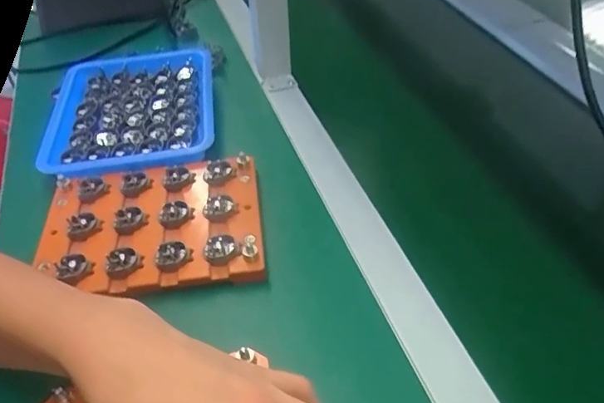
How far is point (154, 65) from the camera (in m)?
0.551
